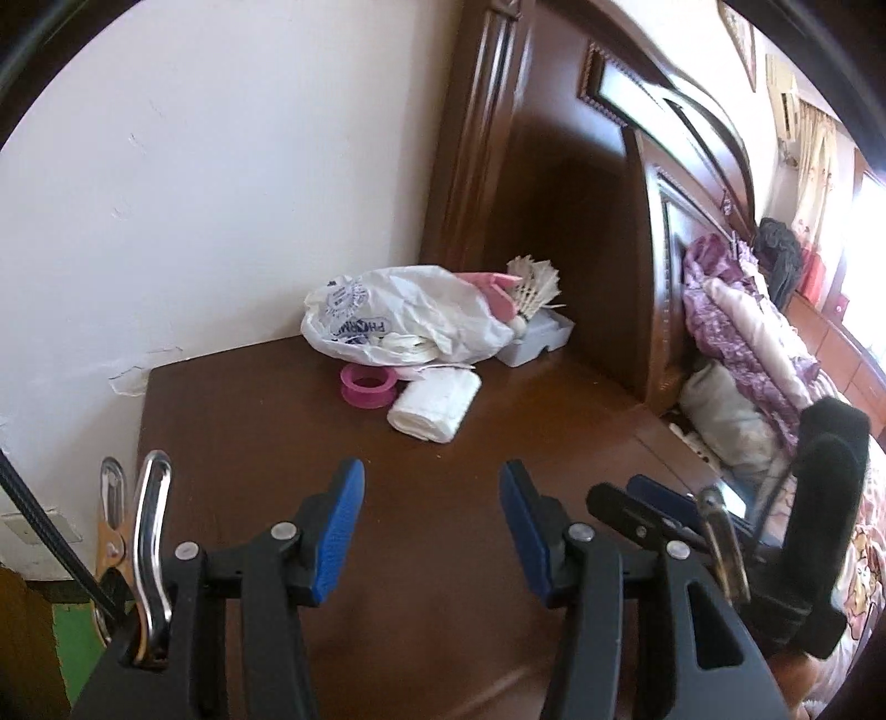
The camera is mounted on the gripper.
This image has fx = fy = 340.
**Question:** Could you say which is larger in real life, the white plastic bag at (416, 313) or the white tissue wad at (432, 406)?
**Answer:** the white plastic bag

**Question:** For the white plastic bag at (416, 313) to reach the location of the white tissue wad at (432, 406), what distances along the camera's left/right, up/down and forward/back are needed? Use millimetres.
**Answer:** right by 12 mm, then down by 71 mm, then back by 20 mm

